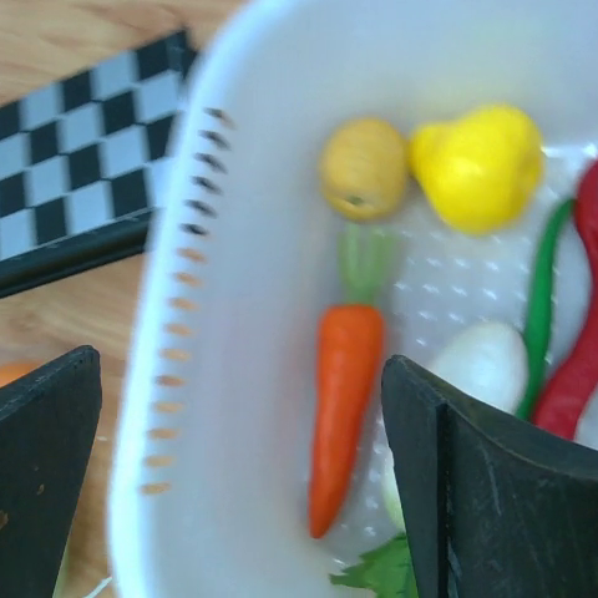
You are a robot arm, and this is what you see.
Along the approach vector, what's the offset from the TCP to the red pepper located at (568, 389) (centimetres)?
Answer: 6.5 cm or so.
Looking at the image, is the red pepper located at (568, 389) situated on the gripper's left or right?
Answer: Right, no doubt.
